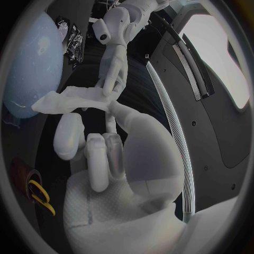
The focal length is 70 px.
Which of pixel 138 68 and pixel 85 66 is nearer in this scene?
pixel 85 66

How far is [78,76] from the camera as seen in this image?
743 millimetres

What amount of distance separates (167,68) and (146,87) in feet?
3.282

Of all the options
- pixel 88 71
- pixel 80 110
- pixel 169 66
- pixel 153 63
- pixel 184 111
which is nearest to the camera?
pixel 80 110

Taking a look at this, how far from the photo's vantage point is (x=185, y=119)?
46.13 inches

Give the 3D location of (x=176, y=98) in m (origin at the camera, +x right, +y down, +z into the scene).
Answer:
(1.247, -0.548, 1.387)

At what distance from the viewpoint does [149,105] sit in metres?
1.310

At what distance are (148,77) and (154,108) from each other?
3.873ft

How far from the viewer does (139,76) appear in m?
1.690

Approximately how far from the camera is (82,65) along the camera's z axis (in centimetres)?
84.9

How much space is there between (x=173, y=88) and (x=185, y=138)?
1.040 metres

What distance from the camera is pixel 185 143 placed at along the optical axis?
1075 millimetres

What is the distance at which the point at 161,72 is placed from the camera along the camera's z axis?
1.855m

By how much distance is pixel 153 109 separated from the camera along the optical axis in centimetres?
132.9

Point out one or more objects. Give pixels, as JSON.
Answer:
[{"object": "mask", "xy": [71, 101]}]

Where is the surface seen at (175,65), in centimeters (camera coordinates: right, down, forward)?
(138.0, -133.1, 135.9)

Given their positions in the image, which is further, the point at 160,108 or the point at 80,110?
the point at 160,108

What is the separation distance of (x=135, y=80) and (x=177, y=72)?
1172 millimetres
